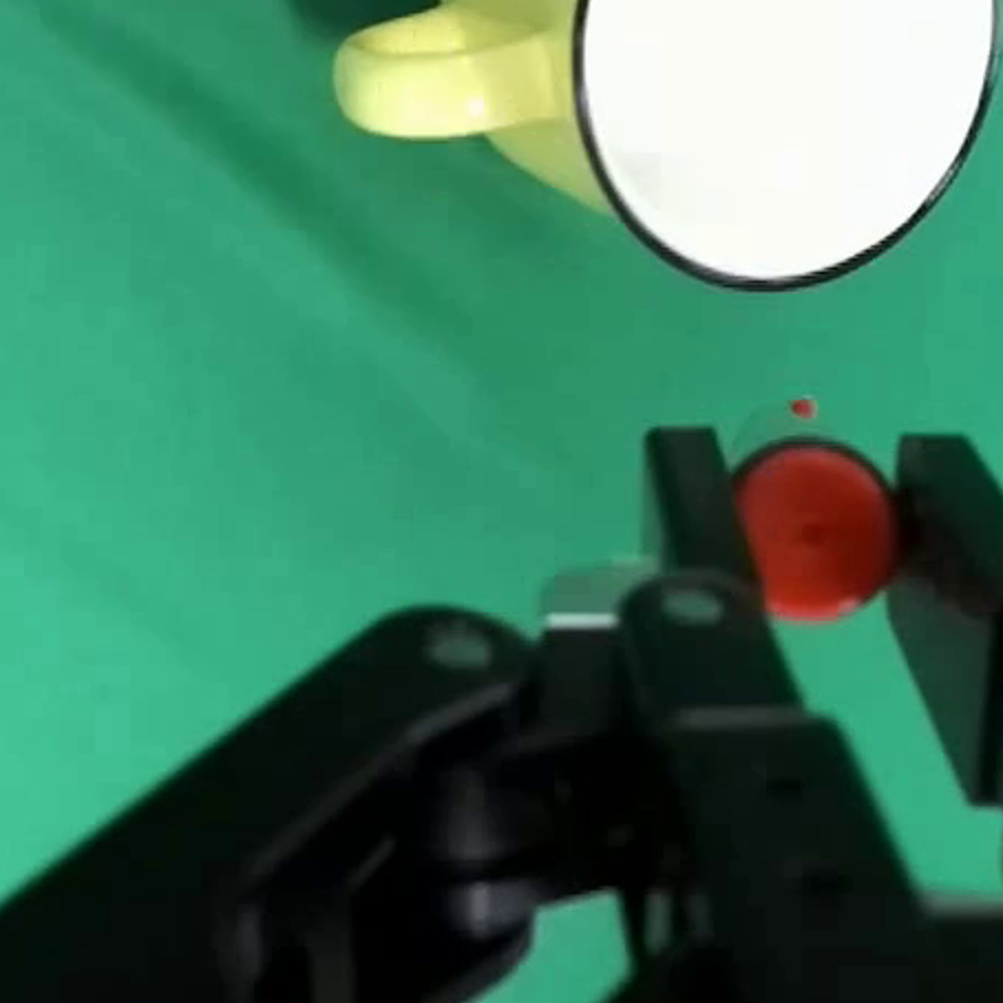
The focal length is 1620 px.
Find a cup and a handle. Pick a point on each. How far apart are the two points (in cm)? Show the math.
Cup: pixel (710, 29), depth ≈ 31.2 cm
Handle: pixel (445, 74), depth ≈ 29.8 cm
Gap in the image plane ≈ 5.2 cm
Depth gap = 31.2 - 29.8 = 1.4 cm
Distance = sqrt(gap in the image plane^2 + depth gap^2) = sqrt(5.2^2 + 1.4^2) = 5.4 cm
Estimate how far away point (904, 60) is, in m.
0.333
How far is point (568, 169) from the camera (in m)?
0.331
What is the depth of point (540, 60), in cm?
30.2
